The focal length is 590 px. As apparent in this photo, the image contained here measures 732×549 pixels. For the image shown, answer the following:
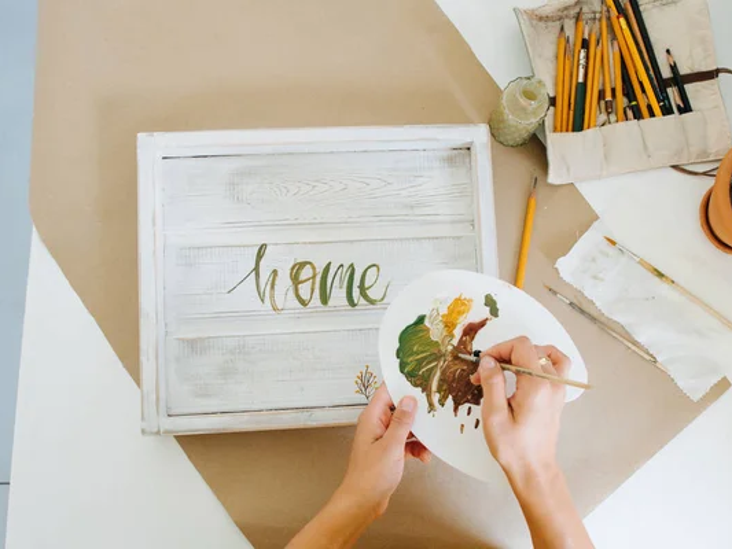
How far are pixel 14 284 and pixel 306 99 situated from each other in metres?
0.49

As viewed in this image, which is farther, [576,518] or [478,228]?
[478,228]

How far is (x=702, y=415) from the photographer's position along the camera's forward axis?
795mm

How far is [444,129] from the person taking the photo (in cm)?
77

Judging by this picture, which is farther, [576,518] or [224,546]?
[224,546]

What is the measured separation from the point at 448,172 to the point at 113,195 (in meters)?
0.47

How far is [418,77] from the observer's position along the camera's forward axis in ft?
2.83

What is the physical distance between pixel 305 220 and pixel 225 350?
0.64 ft

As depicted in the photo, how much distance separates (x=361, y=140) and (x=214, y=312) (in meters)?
0.29

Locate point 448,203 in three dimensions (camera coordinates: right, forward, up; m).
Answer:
(0.11, 0.78, 0.09)

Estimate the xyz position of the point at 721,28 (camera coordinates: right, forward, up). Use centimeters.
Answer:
(52, 84, 36)

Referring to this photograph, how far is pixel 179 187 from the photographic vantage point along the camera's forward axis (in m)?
0.77

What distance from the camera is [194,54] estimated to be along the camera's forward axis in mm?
860

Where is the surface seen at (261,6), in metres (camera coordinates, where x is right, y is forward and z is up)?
(-0.15, 0.87, 0.39)

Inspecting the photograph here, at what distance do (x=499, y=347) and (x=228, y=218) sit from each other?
1.25ft

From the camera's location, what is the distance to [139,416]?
31.5 inches

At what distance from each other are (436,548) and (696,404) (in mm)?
405

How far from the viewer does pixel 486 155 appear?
0.78m

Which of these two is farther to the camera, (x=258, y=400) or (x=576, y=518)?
(x=258, y=400)

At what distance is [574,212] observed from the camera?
32.8 inches

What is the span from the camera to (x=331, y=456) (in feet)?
2.59
